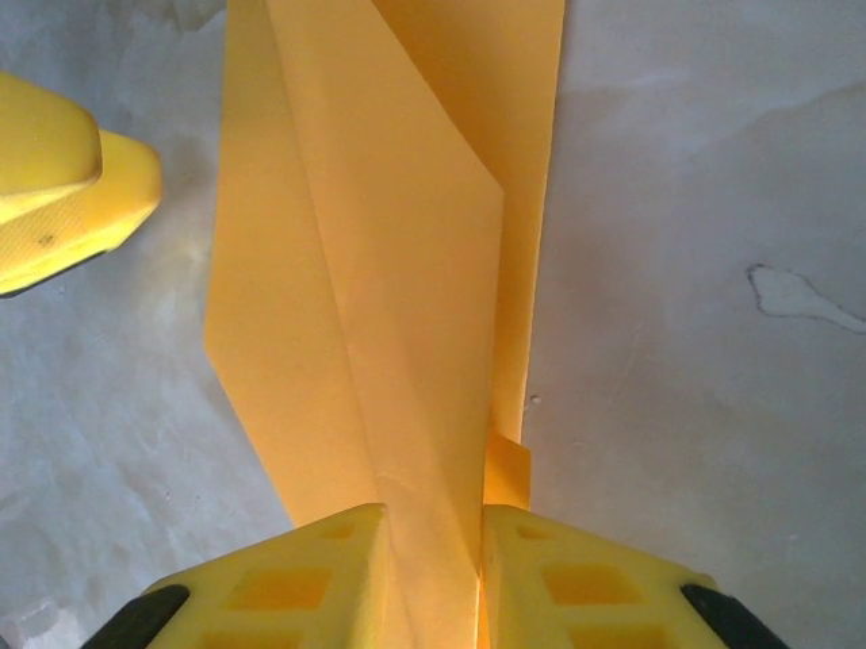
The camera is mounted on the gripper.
end effector lateral offset to the paper at (356, 283): 18 mm left.
the paper at (356, 283) up/down offset (gripper frame): 30 mm up.
end effector to the paper at (356, 283) axial: 44 mm.
